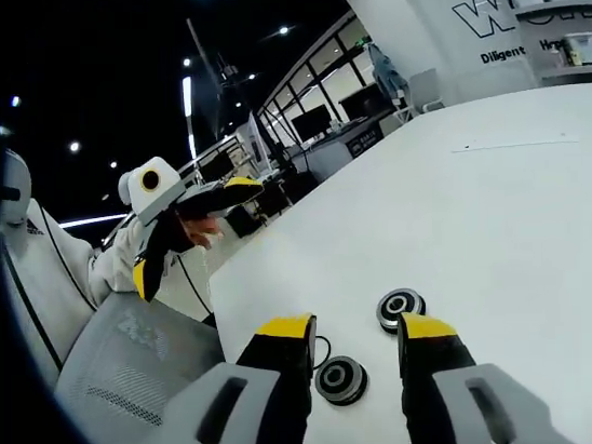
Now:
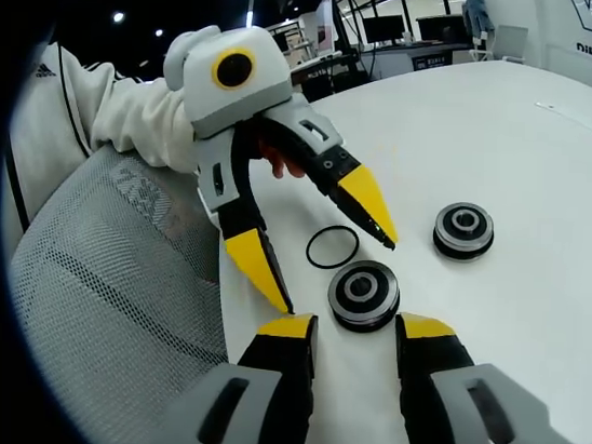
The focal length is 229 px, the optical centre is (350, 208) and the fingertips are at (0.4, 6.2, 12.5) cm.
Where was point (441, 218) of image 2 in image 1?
[380, 310]
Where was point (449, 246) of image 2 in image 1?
[391, 328]
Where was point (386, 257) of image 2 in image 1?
[351, 350]
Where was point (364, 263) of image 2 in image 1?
[334, 359]
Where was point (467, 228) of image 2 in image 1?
[399, 310]
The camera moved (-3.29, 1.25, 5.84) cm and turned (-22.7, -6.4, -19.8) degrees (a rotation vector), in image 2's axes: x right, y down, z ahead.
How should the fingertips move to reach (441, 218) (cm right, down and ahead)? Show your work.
Same point in image 1: (380, 310)
Lens distortion: too large to triangulate
Estimated depth ≈ 14.8 cm
Right of the camera ≈ 6.2 cm
Down from the camera ≈ 0.7 cm
Offset = (right, down, depth) − fingertips = (6.2, 0.7, 14.8) − (0.4, 6.2, 12.5) = (5.8, -5.5, 2.3) cm
Would closing now pinch that exact spot? no
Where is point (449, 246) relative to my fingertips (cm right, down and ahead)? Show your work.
Same point in image 1: (391, 328)
Lens distortion: too large to triangulate
Estimated depth ≈ 13.5 cm
Right of the camera ≈ 6.3 cm
Down from the camera ≈ 2.5 cm
Offset = (right, down, depth) − fingertips = (6.3, 2.5, 13.5) − (0.4, 6.2, 12.5) = (5.9, -3.7, 1.0) cm
Would closing now pinch that exact spot? no
